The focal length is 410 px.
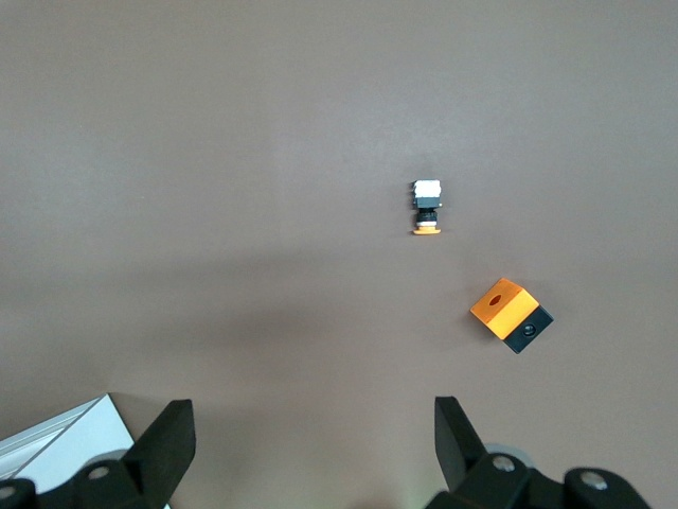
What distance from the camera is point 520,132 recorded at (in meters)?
0.588

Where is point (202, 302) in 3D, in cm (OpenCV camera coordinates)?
(-21.2, 7.1, 62.4)

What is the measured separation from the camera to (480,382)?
65.4 cm

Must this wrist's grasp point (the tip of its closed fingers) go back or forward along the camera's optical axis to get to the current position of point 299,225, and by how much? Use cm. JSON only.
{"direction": "forward", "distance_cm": 44.4}

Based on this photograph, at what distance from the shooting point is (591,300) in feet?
2.074

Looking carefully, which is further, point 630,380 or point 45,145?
point 630,380

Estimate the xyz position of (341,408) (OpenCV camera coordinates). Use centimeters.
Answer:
(0.0, 24.5, 65.8)

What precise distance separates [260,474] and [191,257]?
0.378 m

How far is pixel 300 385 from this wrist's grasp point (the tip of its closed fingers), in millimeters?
510

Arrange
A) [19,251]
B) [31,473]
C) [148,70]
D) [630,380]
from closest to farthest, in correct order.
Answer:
[31,473] < [148,70] < [19,251] < [630,380]

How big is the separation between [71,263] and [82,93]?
246 mm

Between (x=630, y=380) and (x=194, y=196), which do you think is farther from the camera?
(x=630, y=380)

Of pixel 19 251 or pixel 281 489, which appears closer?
pixel 19 251

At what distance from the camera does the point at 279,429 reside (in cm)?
66.3

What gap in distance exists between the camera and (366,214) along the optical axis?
0.606 m

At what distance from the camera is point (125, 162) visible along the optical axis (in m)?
0.589

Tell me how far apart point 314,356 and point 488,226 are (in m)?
0.333

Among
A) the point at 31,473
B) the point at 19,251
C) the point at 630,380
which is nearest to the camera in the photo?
the point at 31,473

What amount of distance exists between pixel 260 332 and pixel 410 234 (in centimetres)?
27.4

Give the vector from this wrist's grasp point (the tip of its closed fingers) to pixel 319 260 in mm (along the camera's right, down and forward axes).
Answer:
(-23, -54, 453)

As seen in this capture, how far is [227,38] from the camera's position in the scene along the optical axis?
56.1 centimetres

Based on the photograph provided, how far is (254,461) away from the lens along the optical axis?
26.48 inches

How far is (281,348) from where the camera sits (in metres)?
0.638

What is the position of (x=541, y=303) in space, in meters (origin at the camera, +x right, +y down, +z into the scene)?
(0.310, 0.074, 0.632)

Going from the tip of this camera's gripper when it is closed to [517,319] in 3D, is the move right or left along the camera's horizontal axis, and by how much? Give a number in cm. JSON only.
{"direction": "right", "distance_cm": 25.0}

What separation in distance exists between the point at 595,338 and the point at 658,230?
18.8 cm

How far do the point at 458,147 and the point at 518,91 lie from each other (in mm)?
114
